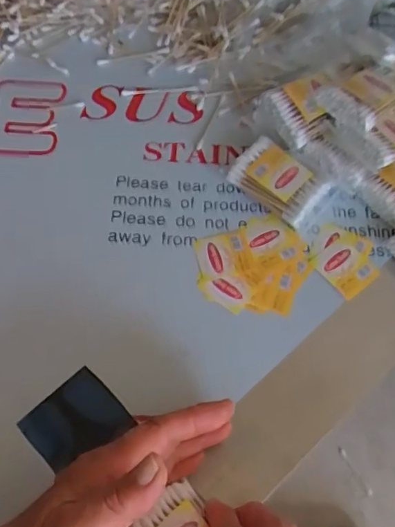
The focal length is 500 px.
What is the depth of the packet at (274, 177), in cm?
41.8
